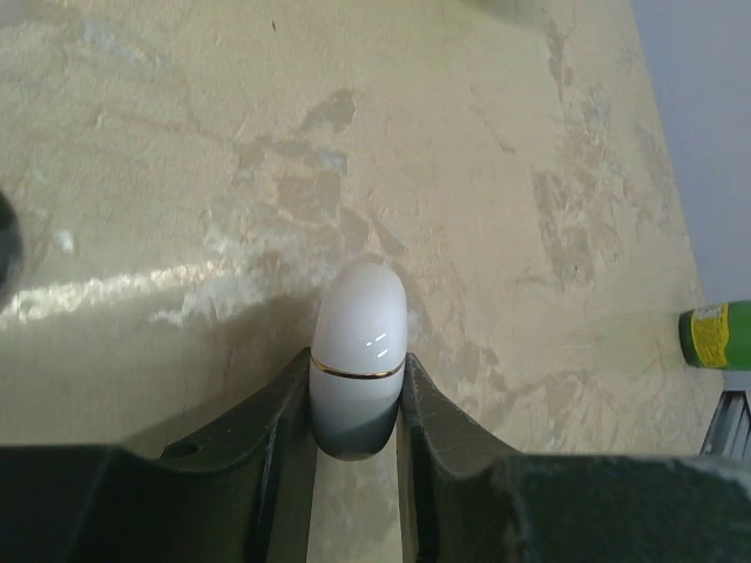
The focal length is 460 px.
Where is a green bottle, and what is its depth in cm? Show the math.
Position in the image: (712, 331)
Edge pixels: (714, 305), (714, 367)
Size in pixels = 367 - 305 = 62 px
Actual size ≈ 6.1 cm
Distance = focal length * actual size / size in pixels = 460 * 6.1 / 62 = 45.3 cm
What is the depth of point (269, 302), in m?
0.14
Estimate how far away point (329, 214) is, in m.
0.17
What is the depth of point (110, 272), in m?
0.12
